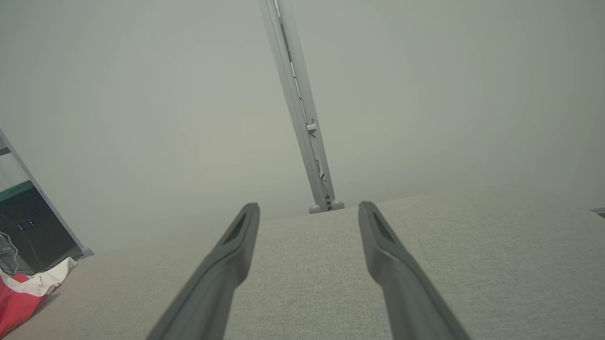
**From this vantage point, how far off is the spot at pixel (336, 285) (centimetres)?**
28.6 cm

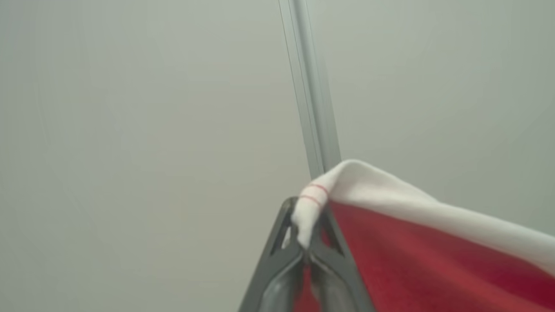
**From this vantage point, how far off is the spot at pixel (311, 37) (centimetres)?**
59.6 cm

